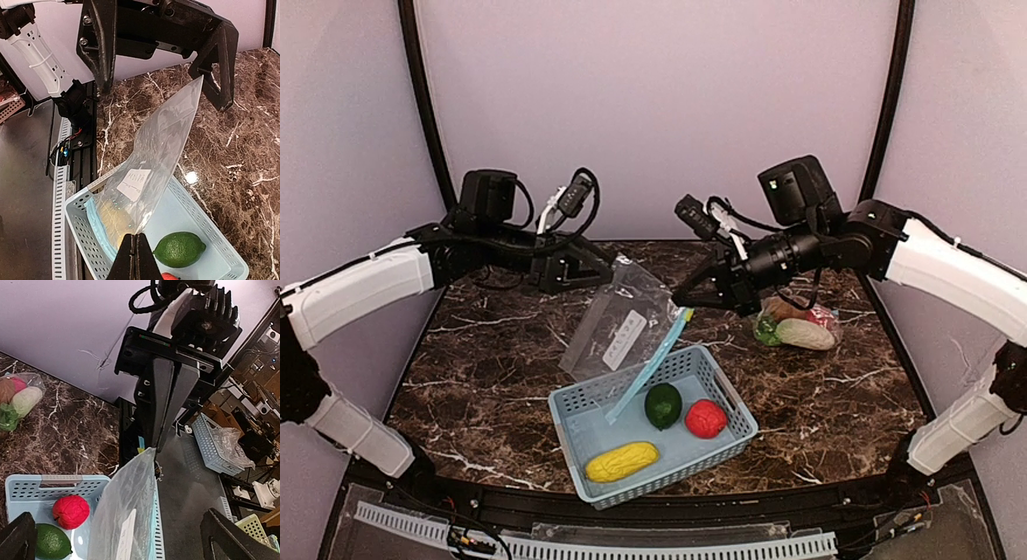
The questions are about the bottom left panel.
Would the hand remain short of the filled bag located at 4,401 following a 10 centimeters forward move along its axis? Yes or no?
yes

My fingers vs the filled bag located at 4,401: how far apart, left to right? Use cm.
23 to the left

